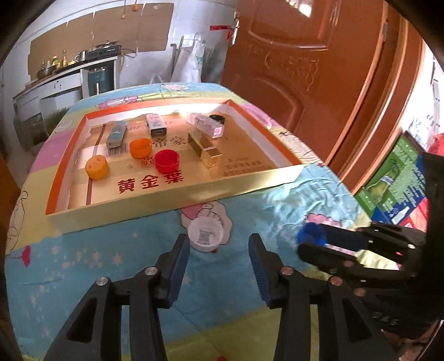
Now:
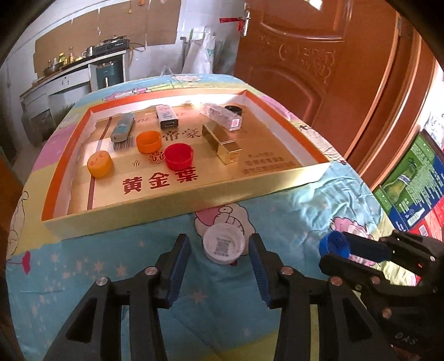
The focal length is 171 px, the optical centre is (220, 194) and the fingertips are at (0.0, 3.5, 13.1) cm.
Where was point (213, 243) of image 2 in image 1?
[196, 234]
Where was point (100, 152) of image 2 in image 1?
[98, 156]
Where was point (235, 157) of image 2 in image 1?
[216, 161]
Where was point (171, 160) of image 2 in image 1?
[160, 164]
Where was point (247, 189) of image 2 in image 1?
[226, 189]
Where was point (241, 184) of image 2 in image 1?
[221, 184]
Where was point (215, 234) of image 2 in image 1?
[197, 226]
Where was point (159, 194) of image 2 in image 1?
[150, 194]
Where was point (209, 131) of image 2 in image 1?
[193, 139]
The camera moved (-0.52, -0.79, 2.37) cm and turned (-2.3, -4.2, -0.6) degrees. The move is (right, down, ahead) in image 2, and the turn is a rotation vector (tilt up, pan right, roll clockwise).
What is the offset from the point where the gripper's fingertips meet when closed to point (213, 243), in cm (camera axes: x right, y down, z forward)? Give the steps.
Same point in image 1: (196, 234)
Lens distortion: small
Corrected for the turn = (196, 234) rotated by (2.3, 4.2, 0.6) degrees = (208, 226)
Disparity in y = 226 - 243 = -17 px
Pixels from centre = 226 - 194 = 32 px
Depth = (focal length × move down - pixels from centre × move ahead) / disparity = (171 × (-0.79) - 32 × 2.37) / (-17) = (-135.09 - 75.84) / (-17) = -210.93 / (-17) = 12.4 cm
Right of the camera = (x - centre x) × depth / focal length = (213 - 220) × 12.4 / 171 = -0.5 cm
Down from the camera = (y - centre y) × depth / focal length = (243 - 194) × 12.4 / 171 = 3.6 cm
Offset = (right, down, depth) - fingertips = (-0.5, 3.6, 12.4) - (0.0, 3.5, 13.1) = (-0.5, 0.1, -0.7) cm
Would the fingertips close on that exact spot? yes
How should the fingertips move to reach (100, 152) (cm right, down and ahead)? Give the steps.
Same point in image 1: (98, 156)
Lens distortion: too large to triangulate
Depth ≈ 15.0 cm
Right of the camera ≈ -13.2 cm
Down from the camera ≈ -4.6 cm
Offset = (right, down, depth) - fingertips = (-13.2, -4.6, 15.0) - (0.0, 3.5, 13.1) = (-13.2, -8.1, 1.9) cm
Would the fingertips close on that exact spot? no
